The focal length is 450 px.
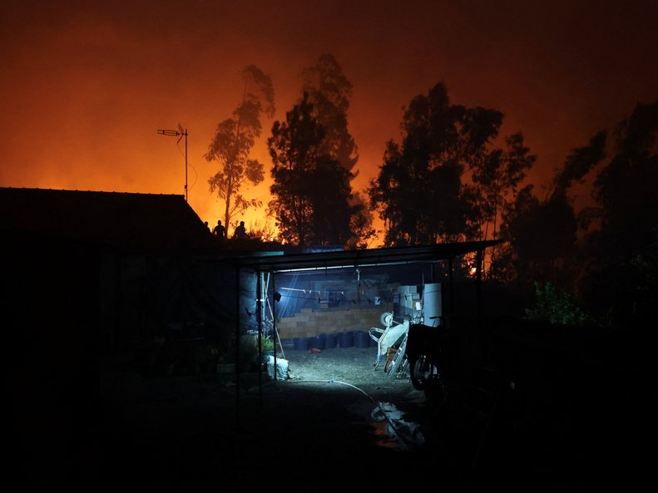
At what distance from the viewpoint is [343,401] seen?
924cm

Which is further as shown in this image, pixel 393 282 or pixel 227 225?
pixel 227 225

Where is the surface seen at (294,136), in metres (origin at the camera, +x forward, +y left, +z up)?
(31.17, 2.36, 7.58)

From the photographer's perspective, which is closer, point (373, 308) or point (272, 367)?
point (272, 367)

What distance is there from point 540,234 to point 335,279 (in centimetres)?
2022

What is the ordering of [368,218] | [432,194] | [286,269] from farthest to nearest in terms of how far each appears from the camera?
[368,218], [432,194], [286,269]

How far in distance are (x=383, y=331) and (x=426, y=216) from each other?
1543 cm

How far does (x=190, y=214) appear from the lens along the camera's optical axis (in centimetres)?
1751

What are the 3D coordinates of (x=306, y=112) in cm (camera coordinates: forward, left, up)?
(3123, 156, 925)

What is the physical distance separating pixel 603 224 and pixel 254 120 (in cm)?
2560

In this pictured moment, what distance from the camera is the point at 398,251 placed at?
846 centimetres

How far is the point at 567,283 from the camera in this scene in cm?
3083

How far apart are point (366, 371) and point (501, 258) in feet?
77.0

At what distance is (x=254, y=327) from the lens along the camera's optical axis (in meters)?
14.5

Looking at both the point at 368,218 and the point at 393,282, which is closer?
the point at 393,282

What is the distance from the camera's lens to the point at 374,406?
880 centimetres

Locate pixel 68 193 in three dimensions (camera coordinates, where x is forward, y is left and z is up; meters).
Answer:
(16.24, 9.59, 1.96)

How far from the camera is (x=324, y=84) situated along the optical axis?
123 feet

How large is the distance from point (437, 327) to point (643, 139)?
31347mm

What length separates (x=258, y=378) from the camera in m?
11.4

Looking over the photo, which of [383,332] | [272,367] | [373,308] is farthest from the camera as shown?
[373,308]

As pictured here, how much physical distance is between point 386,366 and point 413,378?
3.97 m

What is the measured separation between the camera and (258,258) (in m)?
7.60
